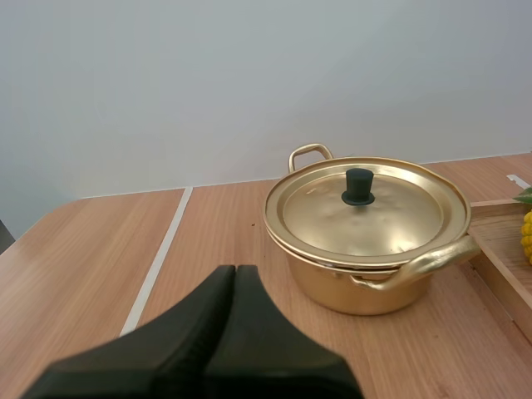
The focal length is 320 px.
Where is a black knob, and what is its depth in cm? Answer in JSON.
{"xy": [357, 185], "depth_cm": 26.6}
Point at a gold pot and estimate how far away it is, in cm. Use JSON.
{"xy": [366, 241], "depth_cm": 23.8}
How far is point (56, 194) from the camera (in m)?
0.518
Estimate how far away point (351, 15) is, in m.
0.382
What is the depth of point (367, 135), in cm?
46.3
